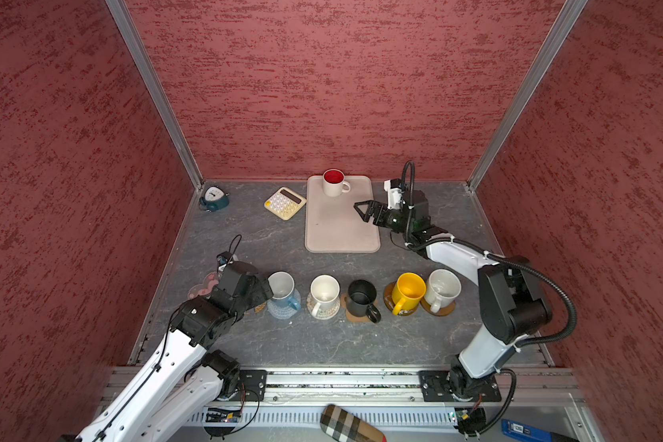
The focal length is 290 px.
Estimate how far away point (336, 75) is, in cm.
89.9
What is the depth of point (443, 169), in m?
1.217
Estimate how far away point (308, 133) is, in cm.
107.4
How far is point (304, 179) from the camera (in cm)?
126.5
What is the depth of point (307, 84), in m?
0.926
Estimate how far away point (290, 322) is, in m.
0.870
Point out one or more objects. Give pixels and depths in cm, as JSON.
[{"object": "paw shaped cork coaster", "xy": [351, 319], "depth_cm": 87.3}, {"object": "multicolour woven coaster", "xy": [323, 313], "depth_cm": 87.6}, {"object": "brown round coaster", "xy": [444, 311], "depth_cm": 88.2}, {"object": "dark brown glossy coaster", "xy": [387, 295], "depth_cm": 91.8}, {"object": "black mug", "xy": [361, 293], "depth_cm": 90.2}, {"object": "yellow mug", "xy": [408, 290], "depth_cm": 89.9}]
